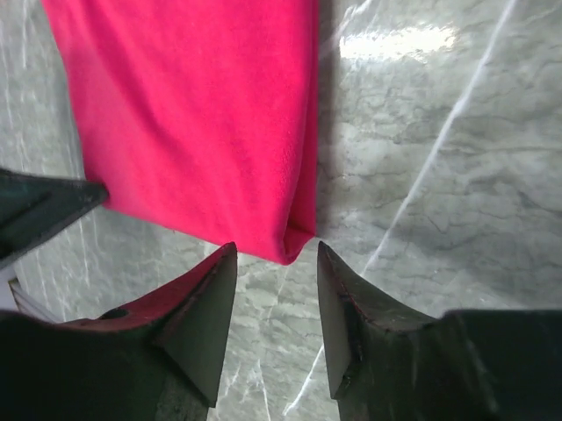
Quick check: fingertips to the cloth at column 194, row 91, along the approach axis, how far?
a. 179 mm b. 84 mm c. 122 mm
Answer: b. 84 mm
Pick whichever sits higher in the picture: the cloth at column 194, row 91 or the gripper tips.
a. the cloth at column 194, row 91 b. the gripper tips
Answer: a. the cloth at column 194, row 91
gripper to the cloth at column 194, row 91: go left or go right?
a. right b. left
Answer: b. left
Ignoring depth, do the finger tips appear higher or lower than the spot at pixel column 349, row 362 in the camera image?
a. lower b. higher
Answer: b. higher
